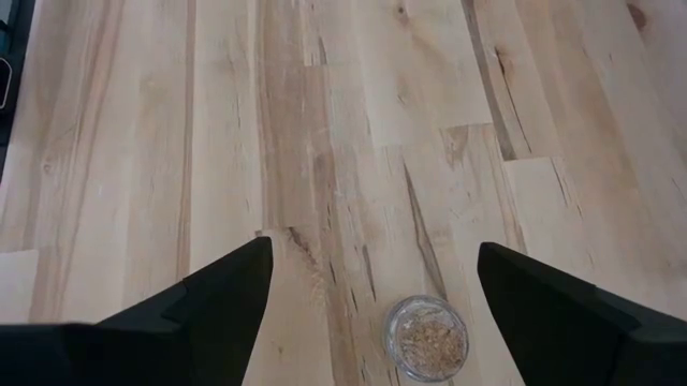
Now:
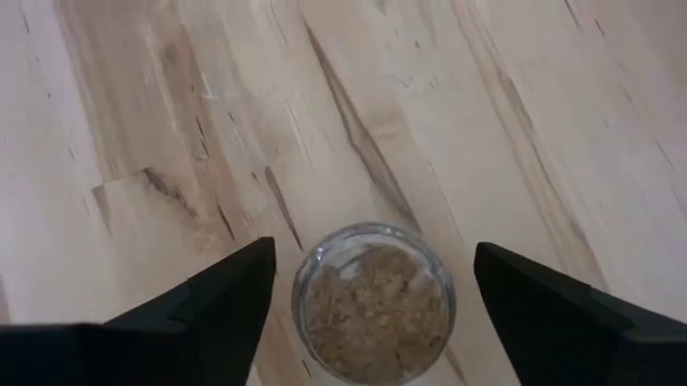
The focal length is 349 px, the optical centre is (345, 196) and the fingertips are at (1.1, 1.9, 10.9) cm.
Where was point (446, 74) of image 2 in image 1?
[482, 216]
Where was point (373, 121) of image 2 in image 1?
[433, 233]
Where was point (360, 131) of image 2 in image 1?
[424, 237]
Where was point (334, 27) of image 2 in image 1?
[421, 170]
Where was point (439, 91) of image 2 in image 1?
[477, 225]
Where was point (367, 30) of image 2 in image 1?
[440, 177]
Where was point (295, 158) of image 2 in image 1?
[383, 244]
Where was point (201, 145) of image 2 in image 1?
[327, 221]
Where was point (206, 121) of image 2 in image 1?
[333, 207]
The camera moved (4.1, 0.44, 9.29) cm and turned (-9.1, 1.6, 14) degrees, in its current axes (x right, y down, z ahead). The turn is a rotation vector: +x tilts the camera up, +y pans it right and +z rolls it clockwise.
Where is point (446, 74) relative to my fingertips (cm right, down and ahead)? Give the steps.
Same point in image 1: (482, 216)
Lens distortion: small
With the camera's turn undone = (482, 216) rotated by (9.1, -1.6, -14) degrees = (466, 128)
Disparity in y = 128 - 74 = 54 px
Pixels from centre = 128 - 196 = -68 px
Depth = (focal length × move down - pixels from centre × move ahead) / disparity = (349 × 0.44 - (-68) × 9.29) / 54 = (153.56 - (-631.72)) / 54 = 785.28 / 54 = 14.5 cm
Right of the camera = (x - centre x) × depth / focal length = (446 - 345) × 14.5 / 349 = 4.2 cm
Down from the camera = (y - centre y) × depth / focal length = (74 - 196) × 14.5 / 349 = -5.1 cm
From the fingertips = (right, down, depth) - fingertips = (4.2, -5.1, 14.5) - (1.1, 1.9, 10.9) = (3.1, -7.0, 3.6) cm
Between the fingers? no
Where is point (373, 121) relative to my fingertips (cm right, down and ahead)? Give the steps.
Same point in image 1: (433, 233)
Lens distortion: small
With the camera's turn undone = (433, 233) rotated by (9.1, -1.6, -14) degrees = (422, 157)
Disparity in x = 422 - 373 = 49 px
Pixels from centre = 422 - 345 = 77 px
Depth = (focal length × move right - pixels from centre × move ahead) / disparity = (349 × 4.1 - 77 × 9.29) / 49 = (1430.9 - 715.33) / 49 = 715.57 / 49 = 14.6 cm
Right of the camera = (x - centre x) × depth / focal length = (373 - 345) × 14.6 / 349 = 1.2 cm
Down from the camera = (y - centre y) × depth / focal length = (121 - 196) × 14.6 / 349 = -3.1 cm
From the fingertips = (right, down, depth) - fingertips = (1.2, -3.1, 14.6) - (1.1, 1.9, 10.9) = (0.1, -5.0, 3.7) cm
Between the fingers? no
